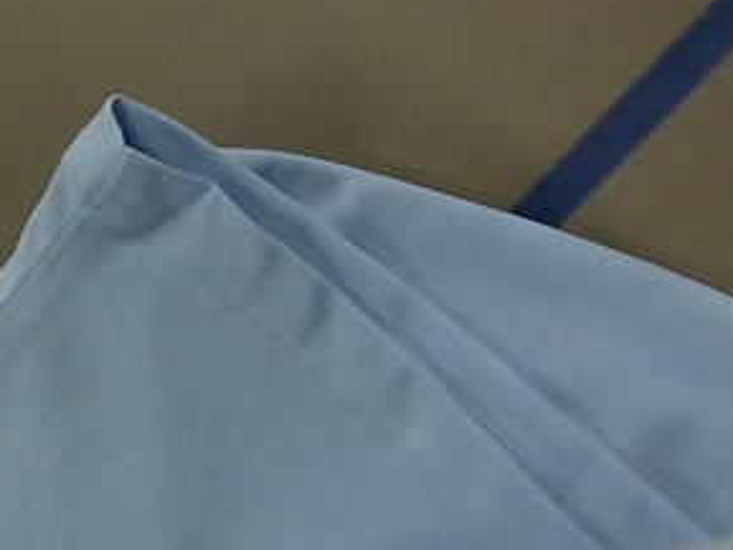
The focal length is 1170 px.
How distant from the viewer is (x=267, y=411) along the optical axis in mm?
268

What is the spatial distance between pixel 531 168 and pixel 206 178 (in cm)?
7.3

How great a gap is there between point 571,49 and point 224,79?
0.078 metres

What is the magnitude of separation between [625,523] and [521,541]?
0.022m

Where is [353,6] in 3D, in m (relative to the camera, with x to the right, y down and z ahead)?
(-0.003, -0.061, 0.266)

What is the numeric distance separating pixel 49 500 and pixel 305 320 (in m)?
0.077

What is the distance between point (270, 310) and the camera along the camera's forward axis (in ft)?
0.875

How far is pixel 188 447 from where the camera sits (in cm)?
27.2

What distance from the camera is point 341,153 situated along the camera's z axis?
0.871 feet

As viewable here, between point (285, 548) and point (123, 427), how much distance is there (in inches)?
1.85

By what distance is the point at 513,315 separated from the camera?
252mm

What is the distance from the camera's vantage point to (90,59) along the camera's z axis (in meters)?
0.278

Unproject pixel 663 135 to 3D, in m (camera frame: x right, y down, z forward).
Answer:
(0.062, -0.030, 0.254)

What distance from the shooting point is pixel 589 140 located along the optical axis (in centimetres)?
25.7

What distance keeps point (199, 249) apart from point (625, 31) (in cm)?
10.5

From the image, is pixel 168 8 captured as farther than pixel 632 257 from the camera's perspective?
Yes

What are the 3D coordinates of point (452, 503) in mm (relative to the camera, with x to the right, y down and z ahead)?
(18, 49, 261)

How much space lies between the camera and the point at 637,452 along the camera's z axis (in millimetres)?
253

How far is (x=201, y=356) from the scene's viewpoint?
0.890 ft
